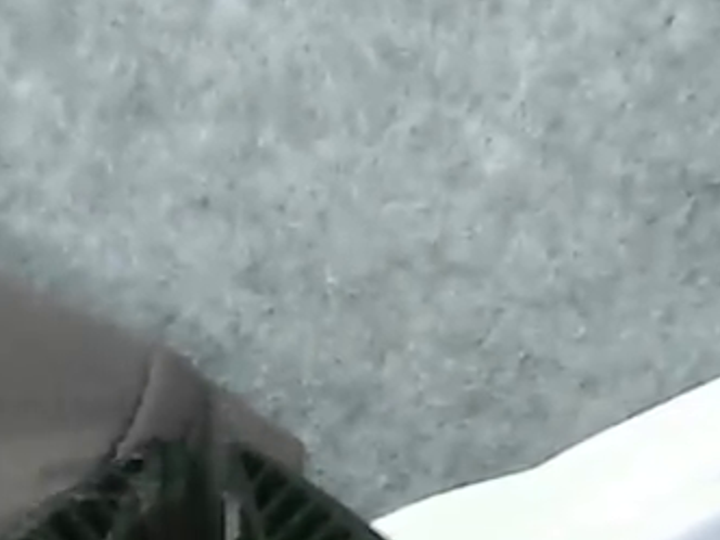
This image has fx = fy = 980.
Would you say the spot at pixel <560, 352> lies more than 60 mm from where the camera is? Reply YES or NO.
YES
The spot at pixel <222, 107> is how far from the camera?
126 mm
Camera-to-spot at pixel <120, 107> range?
123 mm
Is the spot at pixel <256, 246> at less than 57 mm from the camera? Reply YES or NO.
NO
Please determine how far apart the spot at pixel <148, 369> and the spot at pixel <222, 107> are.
35 mm
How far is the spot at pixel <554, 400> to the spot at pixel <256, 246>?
47 mm
